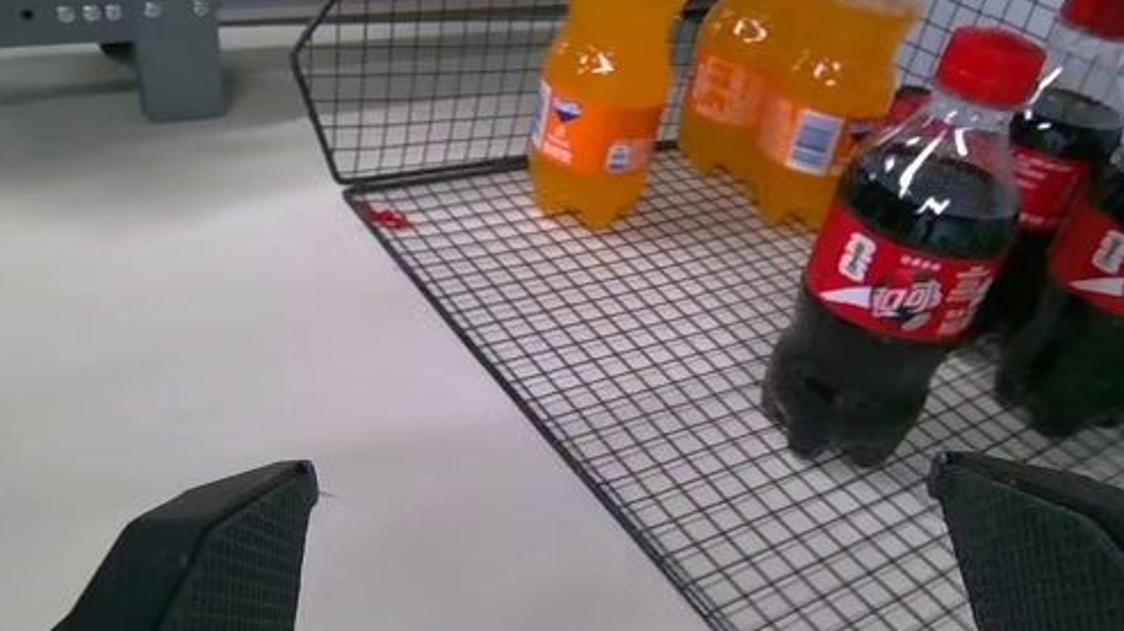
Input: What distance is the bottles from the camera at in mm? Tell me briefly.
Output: 299 millimeters or so.
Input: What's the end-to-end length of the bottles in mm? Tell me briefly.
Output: Estimated 155 millimeters.
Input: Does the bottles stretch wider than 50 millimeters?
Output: yes
